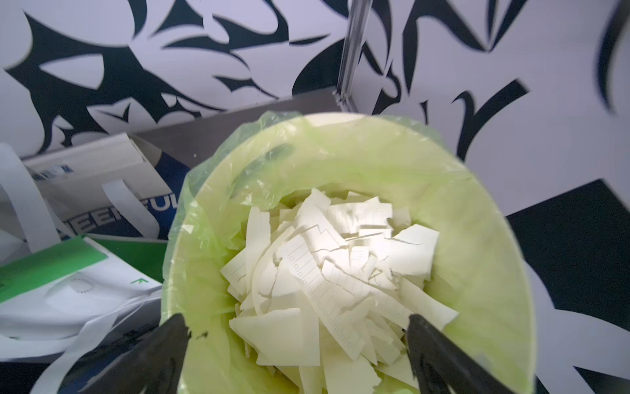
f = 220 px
How much more must the gripper move forward for its fingers to be level with the receipt at (294, 251) (meters)? Return JSON.
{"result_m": 0.126}

Where does the receipt at (294, 251) sit laterally compared with the fingertips (meters)? Return JSON. Count right as positive.
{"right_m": -0.012}

